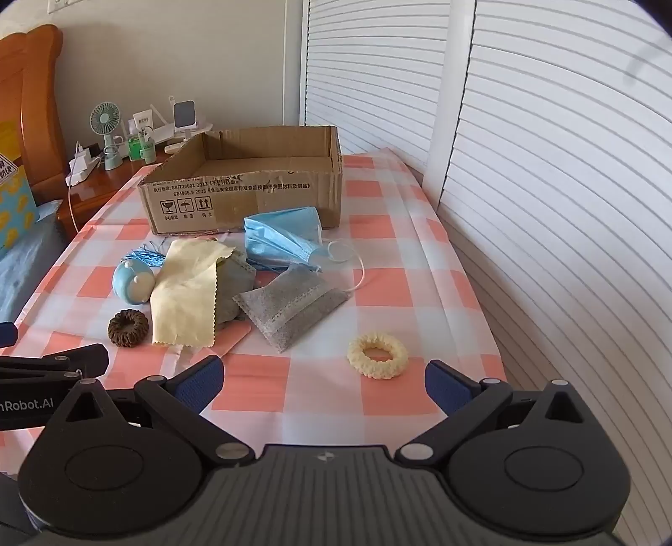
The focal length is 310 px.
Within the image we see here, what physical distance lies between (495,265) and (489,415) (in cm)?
40.0

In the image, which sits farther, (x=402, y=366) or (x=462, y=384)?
(x=402, y=366)

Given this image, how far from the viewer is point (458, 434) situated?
0.065 meters

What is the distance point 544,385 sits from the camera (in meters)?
0.355

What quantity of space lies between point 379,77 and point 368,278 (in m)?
0.525

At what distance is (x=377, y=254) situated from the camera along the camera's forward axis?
344 mm

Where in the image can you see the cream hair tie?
(378,355)

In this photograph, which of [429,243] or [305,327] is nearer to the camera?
[305,327]

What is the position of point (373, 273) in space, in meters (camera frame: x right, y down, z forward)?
(0.047, -0.014, 0.322)

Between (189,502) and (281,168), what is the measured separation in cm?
51.2

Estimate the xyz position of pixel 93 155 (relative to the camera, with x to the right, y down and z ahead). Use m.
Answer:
(-0.744, -0.422, 0.726)

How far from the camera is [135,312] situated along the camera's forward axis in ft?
0.848

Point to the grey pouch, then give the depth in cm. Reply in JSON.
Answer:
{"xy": [290, 309], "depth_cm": 26.4}

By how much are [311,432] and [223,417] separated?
0.208 feet

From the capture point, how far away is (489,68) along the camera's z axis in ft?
0.974

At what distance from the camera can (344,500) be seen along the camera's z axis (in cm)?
4.7

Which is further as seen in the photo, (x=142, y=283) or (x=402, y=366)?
(x=142, y=283)

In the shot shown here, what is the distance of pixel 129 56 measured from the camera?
648 mm

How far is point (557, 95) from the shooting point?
229 millimetres

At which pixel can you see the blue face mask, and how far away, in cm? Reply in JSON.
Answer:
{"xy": [282, 240], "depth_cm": 28.1}
